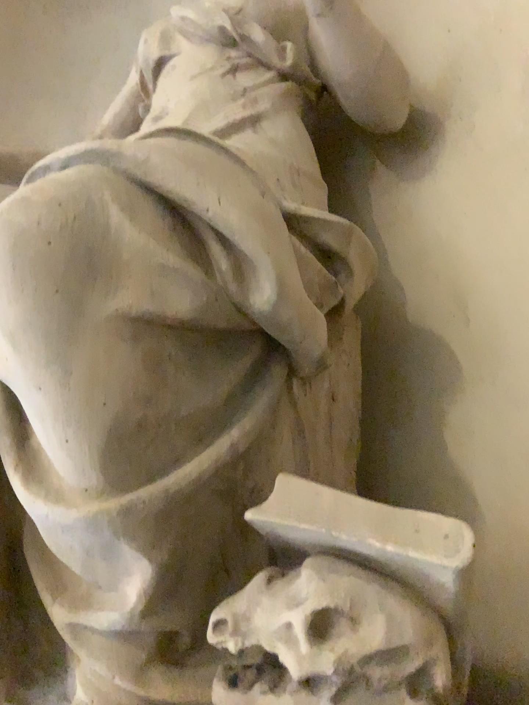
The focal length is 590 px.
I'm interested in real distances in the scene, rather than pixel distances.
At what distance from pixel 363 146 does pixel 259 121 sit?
0.67 meters

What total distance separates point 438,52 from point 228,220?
1395 mm

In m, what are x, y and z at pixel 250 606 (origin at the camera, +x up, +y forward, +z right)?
(-0.44, 1.02, -0.03)

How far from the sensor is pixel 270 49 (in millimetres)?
1870

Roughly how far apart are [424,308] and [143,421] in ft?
3.63

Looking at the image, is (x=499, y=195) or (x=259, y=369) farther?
(x=499, y=195)

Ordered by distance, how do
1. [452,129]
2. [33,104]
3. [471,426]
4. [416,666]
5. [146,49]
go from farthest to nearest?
[33,104] → [146,49] → [452,129] → [471,426] → [416,666]

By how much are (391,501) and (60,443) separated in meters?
1.11

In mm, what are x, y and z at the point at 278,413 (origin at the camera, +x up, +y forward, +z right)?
(-148, 1383, 30)

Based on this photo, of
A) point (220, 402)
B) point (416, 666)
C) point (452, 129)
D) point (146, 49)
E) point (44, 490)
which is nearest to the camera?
point (416, 666)

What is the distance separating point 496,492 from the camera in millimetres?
1508

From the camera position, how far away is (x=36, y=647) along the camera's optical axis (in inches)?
49.1

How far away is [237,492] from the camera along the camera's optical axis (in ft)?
4.30

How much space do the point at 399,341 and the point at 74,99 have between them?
7.35 ft

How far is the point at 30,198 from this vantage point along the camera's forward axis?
100 cm

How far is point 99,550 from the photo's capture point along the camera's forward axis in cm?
107

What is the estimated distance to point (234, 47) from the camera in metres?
1.88

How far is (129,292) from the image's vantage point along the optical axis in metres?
1.04

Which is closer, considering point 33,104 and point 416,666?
point 416,666

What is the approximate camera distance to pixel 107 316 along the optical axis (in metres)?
1.02

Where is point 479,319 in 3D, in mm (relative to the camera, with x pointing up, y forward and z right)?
(88, 1665, 607)

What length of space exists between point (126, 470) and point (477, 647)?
103cm
